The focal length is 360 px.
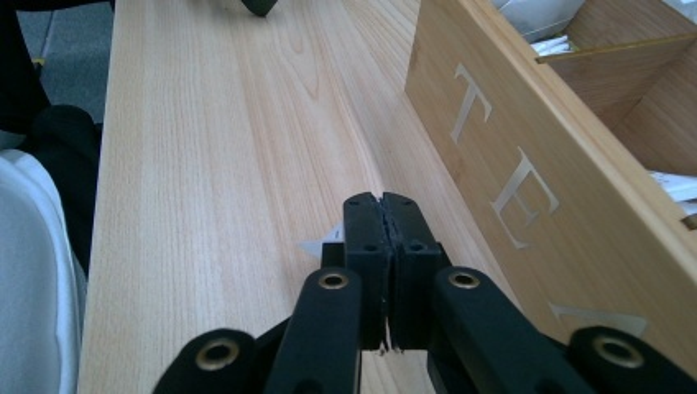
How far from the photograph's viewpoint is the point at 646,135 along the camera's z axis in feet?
0.535

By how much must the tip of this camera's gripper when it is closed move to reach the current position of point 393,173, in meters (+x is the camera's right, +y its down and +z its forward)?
(0.016, -0.019, 0.079)

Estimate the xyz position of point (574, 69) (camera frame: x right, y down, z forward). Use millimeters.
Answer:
(86, -48, 134)

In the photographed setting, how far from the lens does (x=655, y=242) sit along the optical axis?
9.1cm

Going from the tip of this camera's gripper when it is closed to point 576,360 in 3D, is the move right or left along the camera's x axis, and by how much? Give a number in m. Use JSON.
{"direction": "right", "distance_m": 0.026}

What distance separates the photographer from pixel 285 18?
274 mm

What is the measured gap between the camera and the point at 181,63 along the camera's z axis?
24.1cm

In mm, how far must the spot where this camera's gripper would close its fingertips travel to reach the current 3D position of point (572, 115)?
70

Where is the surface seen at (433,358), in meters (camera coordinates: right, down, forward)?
(0.018, 0.034, 0.074)

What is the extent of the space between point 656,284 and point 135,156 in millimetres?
227

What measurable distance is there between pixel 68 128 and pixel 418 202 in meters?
0.270

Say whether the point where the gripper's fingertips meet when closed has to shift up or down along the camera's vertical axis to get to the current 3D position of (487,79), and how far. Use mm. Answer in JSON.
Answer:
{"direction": "up", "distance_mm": 54}

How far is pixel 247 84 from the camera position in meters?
0.231

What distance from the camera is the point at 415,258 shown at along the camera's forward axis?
0.076m

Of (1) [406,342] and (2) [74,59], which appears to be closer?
(1) [406,342]

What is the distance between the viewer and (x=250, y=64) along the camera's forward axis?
24.2 centimetres

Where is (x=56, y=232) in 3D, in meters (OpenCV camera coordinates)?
(-0.170, 0.021, 0.207)

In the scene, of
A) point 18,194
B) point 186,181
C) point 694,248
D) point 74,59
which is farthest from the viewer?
point 74,59

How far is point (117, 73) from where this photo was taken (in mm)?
234

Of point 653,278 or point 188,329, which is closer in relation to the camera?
point 653,278

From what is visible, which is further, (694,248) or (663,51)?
(663,51)

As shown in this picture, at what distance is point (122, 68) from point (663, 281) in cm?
29.4

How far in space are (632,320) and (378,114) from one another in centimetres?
15.7

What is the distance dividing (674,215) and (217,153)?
0.627 ft

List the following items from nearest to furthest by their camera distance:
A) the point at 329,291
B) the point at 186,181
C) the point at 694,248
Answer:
the point at 329,291 < the point at 694,248 < the point at 186,181

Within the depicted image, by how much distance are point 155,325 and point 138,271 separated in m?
0.027

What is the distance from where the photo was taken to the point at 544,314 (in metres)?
0.139
